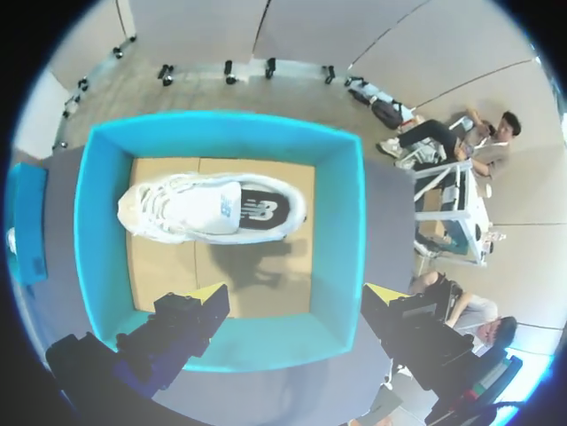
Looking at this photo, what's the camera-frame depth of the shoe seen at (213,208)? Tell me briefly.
Estimated at 20.6 centimetres.
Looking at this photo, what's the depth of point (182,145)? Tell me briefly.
About 22.4 centimetres from the camera.
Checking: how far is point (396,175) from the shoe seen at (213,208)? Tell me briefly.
It comes to 44.0 centimetres.
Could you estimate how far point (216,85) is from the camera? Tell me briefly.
About 98.3 centimetres.
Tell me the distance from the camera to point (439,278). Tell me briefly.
Around 90.0 centimetres.
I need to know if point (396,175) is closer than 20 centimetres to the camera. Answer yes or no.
no
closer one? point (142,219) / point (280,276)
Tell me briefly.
Should be point (142,219).
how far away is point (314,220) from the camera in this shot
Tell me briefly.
Depth: 33.8 centimetres.
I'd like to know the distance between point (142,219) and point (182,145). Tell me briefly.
Around 12.3 centimetres.
